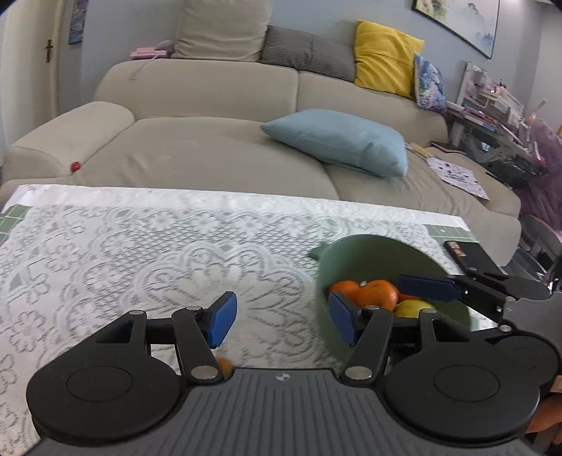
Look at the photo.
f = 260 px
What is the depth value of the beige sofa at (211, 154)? roughly 65.1 centimeters
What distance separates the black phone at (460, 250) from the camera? roughly 48.3 centimeters
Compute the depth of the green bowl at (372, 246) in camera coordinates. roughly 33.6 centimeters
